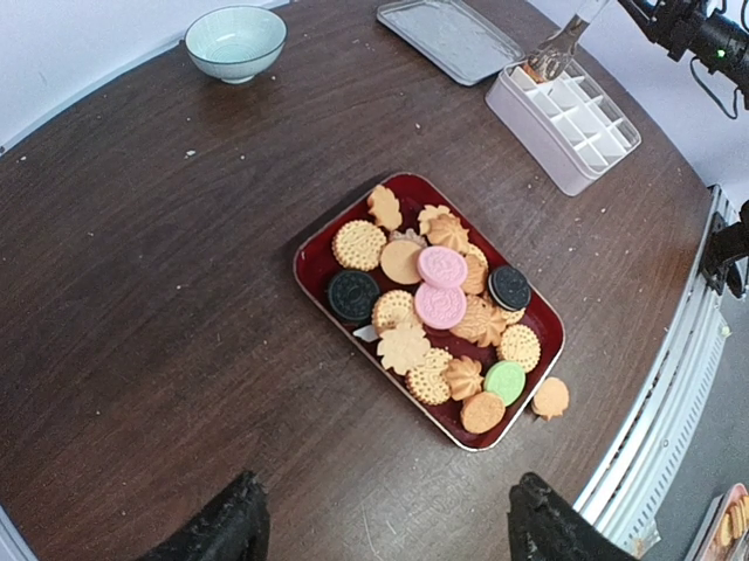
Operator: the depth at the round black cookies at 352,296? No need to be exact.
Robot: 33 centimetres.
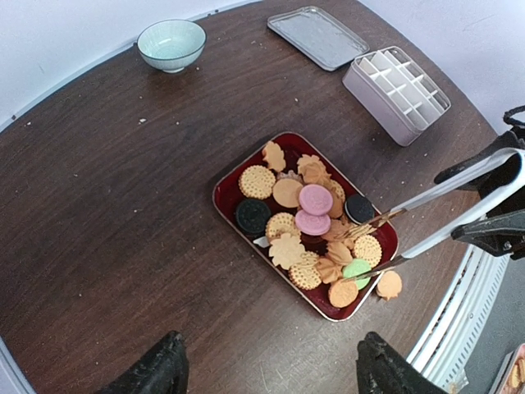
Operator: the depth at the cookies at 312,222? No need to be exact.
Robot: 34 centimetres.
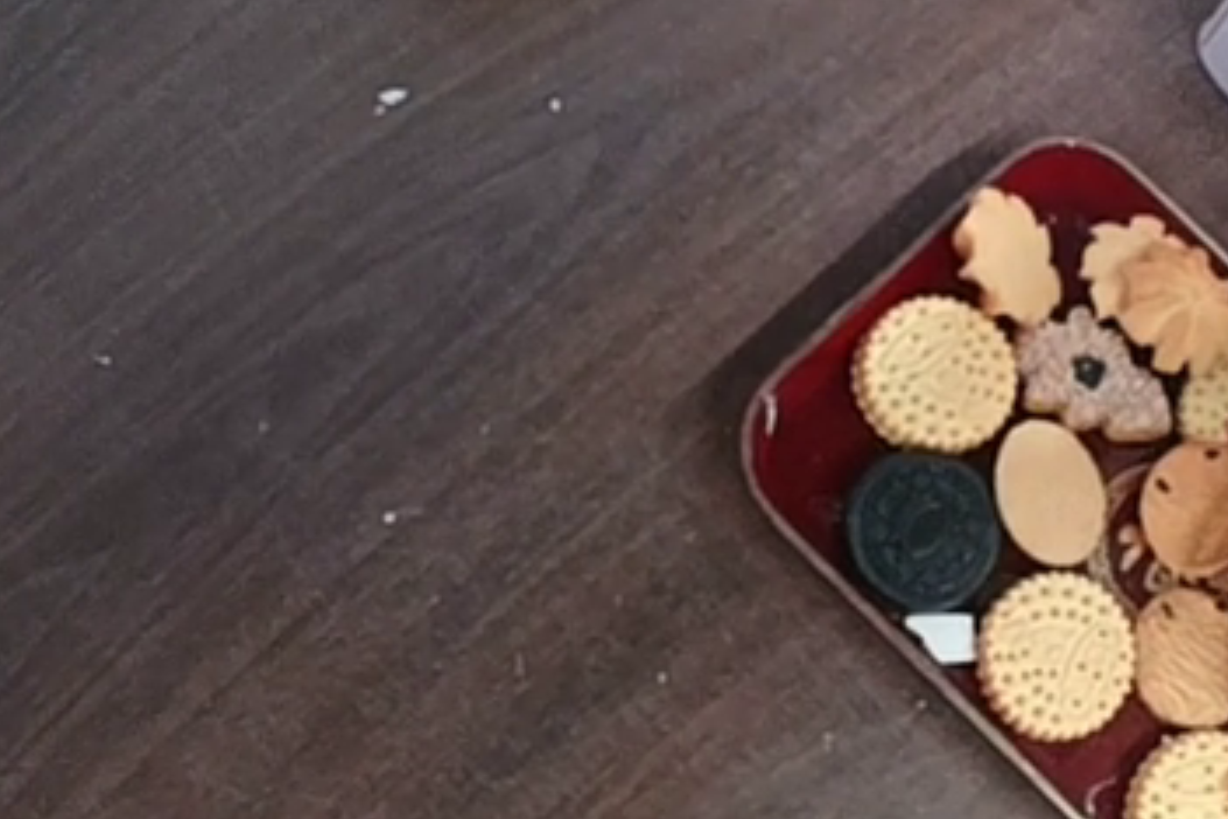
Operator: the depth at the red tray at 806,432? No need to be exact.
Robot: 34 centimetres.
